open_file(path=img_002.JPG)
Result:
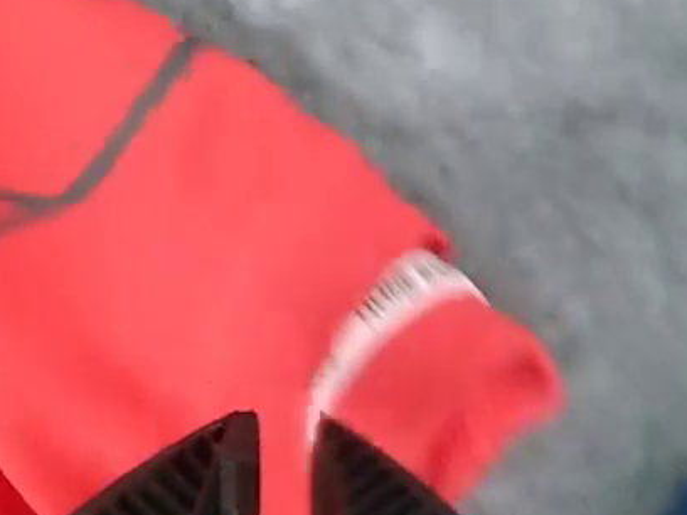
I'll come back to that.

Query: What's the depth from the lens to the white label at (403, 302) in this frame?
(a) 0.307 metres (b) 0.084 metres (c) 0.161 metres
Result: c
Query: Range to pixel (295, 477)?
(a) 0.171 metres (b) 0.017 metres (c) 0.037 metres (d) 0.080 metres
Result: a
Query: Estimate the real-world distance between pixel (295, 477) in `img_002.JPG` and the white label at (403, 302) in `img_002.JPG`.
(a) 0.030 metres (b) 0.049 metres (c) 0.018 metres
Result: b
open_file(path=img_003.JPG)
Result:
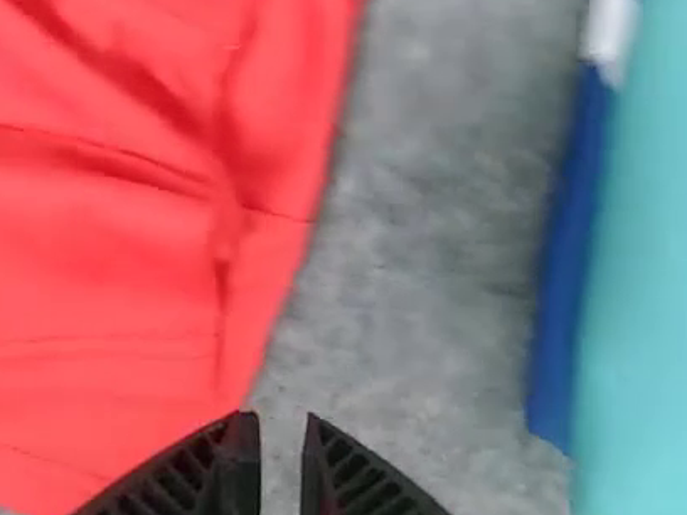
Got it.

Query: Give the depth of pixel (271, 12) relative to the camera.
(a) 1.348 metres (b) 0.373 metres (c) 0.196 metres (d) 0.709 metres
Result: c
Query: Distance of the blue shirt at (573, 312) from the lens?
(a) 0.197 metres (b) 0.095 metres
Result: a
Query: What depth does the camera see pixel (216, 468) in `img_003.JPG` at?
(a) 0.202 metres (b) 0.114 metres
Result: b
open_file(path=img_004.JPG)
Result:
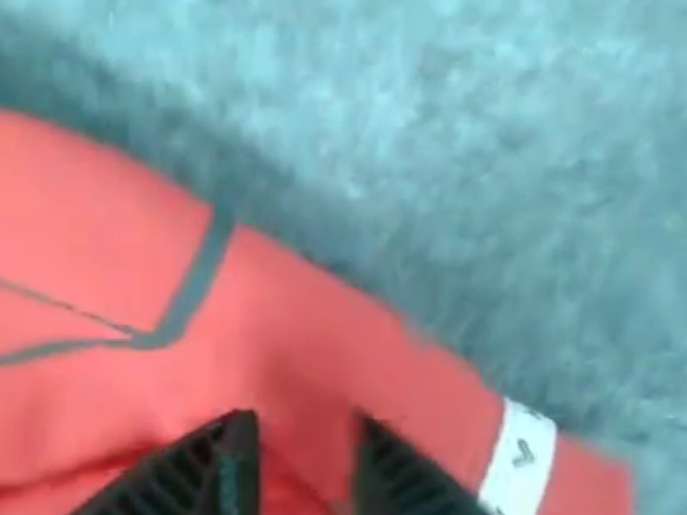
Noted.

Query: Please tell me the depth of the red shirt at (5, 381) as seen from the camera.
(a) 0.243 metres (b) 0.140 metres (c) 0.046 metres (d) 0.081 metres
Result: b
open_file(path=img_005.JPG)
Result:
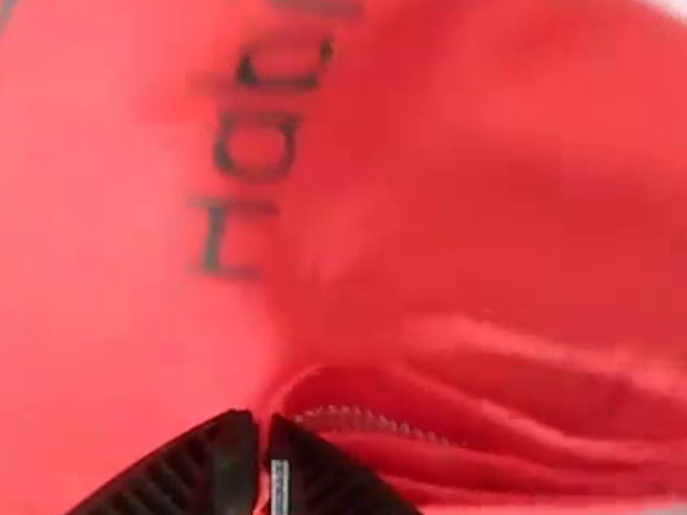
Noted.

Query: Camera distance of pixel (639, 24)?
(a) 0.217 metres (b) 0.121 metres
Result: b
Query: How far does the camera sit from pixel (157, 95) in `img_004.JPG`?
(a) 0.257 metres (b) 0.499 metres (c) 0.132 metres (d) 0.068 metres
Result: c
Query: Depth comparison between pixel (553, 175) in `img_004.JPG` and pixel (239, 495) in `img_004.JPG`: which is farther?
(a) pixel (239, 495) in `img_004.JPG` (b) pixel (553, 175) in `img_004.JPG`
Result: b
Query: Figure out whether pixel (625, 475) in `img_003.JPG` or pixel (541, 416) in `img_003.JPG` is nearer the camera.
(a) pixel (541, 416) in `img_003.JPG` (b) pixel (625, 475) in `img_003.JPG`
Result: b
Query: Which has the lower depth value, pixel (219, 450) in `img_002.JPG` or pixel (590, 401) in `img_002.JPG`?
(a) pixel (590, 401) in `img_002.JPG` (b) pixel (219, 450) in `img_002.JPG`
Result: b
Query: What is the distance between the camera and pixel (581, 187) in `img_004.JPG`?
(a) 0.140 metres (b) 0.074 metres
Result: a
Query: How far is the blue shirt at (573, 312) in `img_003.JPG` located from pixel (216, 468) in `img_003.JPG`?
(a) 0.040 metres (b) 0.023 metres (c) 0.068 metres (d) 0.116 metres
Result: d
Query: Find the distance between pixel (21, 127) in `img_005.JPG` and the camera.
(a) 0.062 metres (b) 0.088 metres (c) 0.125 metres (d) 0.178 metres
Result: c
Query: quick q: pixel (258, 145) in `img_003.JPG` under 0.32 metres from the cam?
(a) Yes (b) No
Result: a
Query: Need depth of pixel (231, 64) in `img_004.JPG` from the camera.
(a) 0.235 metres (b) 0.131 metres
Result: b
